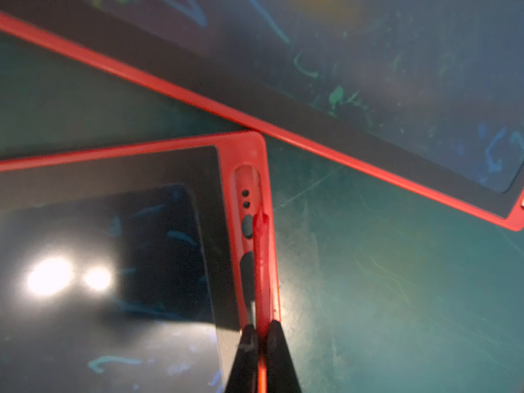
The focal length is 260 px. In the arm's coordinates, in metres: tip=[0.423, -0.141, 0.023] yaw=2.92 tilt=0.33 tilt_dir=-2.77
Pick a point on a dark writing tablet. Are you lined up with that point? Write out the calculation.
Dark writing tablet: at (53, 164)
Spot straight below the gripper: (256, 316)
Gap right in the picture ~ -0.055 m
Gap up in the picture ~ 0.059 m
Picture right, in the arm's axes = (cos(yaw), sin(yaw)) = (cos(2.92), sin(2.92)) = (-0.976, 0.220)
Picture up, in the arm's axes = (-sin(yaw), cos(yaw)) = (-0.220, -0.976)
Move = gap right * picture right + gap up * picture up = -0.055 * (-0.976, 0.220) + 0.059 * (-0.220, -0.976) = (0.041, -0.070) m
New position = tip + move = (0.423, -0.141) + (0.041, -0.070) = (0.464, -0.211) m
Distance to move = sqrt(0.041**2 + (-0.070)**2) = 0.081 m
Lined up (within 0.02 m)? 0.081 >= 0.02, so no
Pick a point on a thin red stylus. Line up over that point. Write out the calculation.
Thin red stylus: at (261, 249)
Spot straight below the gripper: (256, 316)
Gap right in the picture ~ -0.001 m
Gap up in the picture ~ 0.033 m
Picture right, in the arm's axes = (cos(yaw), sin(yaw)) = (cos(2.92), sin(2.92)) = (-0.976, 0.220)
Picture up, in the arm's axes = (-sin(yaw), cos(yaw)) = (-0.220, -0.976)
Move = gap right * picture right + gap up * picture up = -0.001 * (-0.976, 0.220) + 0.033 * (-0.220, -0.976) = (-0.006, -0.032) m
New position = tip + move = (0.423, -0.141) + (-0.006, -0.032) = (0.417, -0.173) m
Distance to move = sqrt((-0.006)**2 + (-0.032)**2) = 0.033 m
Already lined up (within 0.02 m)? 0.033 >= 0.02, so no
